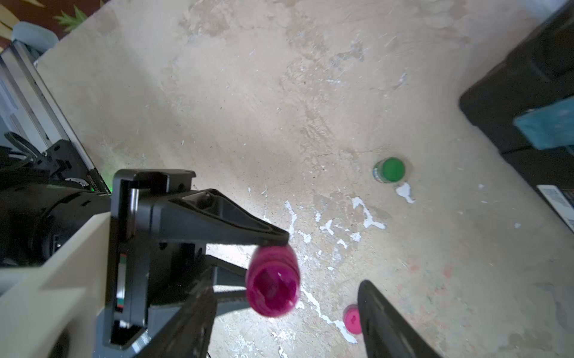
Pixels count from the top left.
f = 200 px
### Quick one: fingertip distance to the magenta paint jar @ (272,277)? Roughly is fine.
about 18 millimetres

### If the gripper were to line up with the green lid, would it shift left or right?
right

